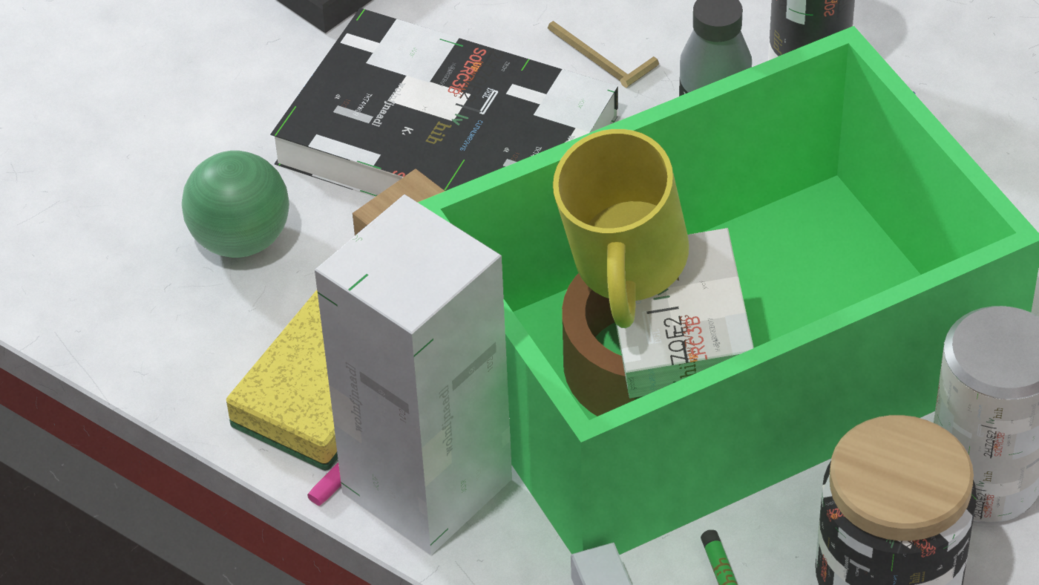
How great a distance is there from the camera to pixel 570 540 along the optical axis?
1.595m

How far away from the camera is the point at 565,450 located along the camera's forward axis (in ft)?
5.041

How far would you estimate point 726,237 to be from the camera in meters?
1.638

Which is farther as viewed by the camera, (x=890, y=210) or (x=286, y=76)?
(x=286, y=76)

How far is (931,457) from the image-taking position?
4.974 ft

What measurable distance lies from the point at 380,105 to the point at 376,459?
0.313 metres

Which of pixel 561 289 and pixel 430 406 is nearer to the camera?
pixel 430 406

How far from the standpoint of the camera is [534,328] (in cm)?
171.1

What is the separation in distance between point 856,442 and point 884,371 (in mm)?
93

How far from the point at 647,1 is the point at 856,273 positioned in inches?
10.98

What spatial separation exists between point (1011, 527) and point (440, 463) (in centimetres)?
33.3

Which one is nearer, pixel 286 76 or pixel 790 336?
pixel 790 336

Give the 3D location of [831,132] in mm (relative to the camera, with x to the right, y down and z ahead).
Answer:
(195, -100, 1753)

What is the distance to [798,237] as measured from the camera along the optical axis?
175.3 cm

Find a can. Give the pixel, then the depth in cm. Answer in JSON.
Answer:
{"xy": [994, 405], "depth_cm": 152.5}

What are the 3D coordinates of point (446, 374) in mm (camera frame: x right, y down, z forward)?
(-39, 44, 1508)

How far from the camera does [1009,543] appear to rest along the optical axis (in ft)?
5.250

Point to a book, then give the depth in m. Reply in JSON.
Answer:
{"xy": [430, 108], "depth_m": 1.800}

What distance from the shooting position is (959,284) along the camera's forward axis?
5.188 ft
